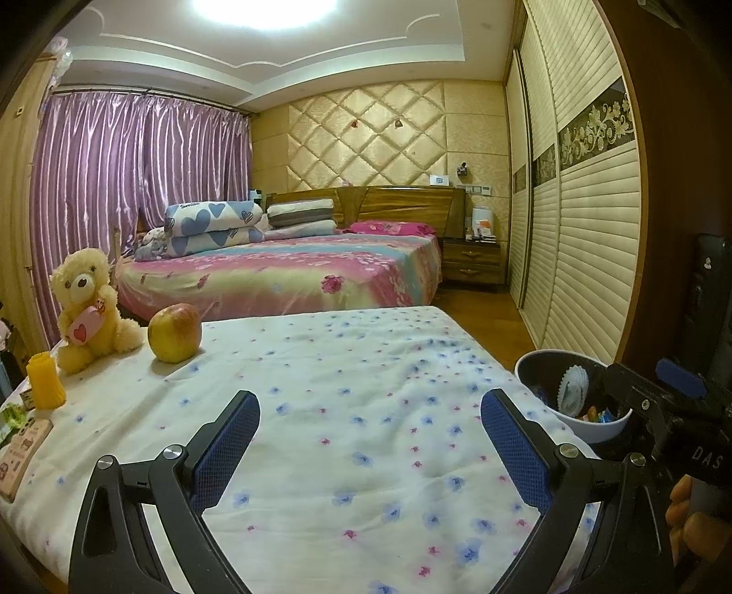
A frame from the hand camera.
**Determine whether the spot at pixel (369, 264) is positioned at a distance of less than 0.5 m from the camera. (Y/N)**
N

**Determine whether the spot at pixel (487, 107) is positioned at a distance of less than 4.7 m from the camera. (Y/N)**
Y

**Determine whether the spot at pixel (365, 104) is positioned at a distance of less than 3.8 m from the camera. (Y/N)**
Y

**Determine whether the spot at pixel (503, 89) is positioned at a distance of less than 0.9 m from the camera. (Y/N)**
N

